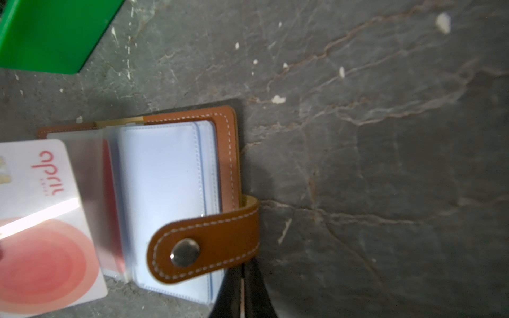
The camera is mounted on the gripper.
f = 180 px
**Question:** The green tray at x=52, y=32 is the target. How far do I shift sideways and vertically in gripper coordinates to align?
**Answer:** Left 9.9cm / up 10.2cm.

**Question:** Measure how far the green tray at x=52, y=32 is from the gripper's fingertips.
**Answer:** About 15.1cm.

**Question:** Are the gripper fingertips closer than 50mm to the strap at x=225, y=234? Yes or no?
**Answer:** Yes.

